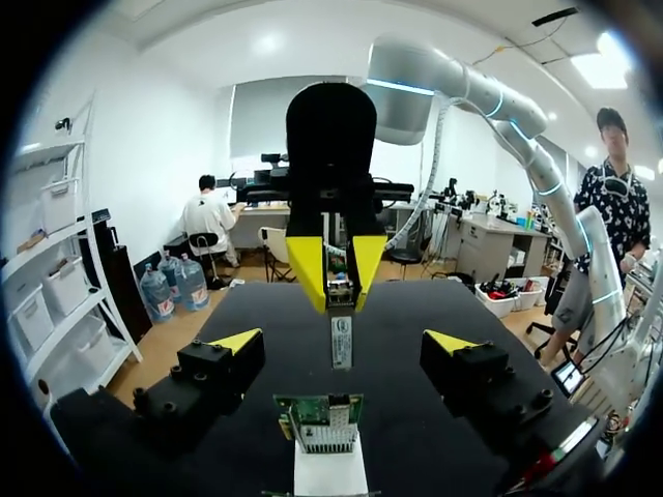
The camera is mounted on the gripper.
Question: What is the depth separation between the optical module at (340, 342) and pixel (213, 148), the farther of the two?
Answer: How much farther pixel (213, 148) is than the optical module at (340, 342) from the camera: 2.44 m.

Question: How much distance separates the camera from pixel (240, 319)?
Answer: The depth of pixel (240, 319) is 0.43 m.

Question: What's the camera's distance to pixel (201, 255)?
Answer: From the lens, pixel (201, 255) is about 1.83 m away.

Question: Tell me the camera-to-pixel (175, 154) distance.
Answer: Pixel (175, 154) appears at a camera distance of 1.81 m.

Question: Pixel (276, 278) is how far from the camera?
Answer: In camera coordinates, pixel (276, 278) has a depth of 2.17 m.

